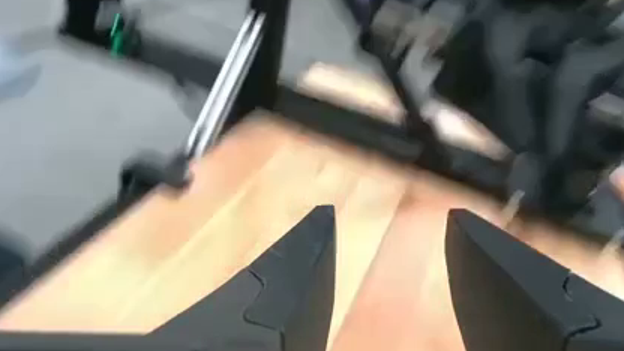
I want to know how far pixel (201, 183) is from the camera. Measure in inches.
17.9 in
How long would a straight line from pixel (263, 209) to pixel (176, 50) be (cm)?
30.2 cm
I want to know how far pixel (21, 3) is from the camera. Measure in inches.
98.7 in
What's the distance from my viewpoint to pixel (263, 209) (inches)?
17.3 in
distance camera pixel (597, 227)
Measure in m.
0.468 m
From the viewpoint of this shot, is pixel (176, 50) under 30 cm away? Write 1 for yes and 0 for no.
0
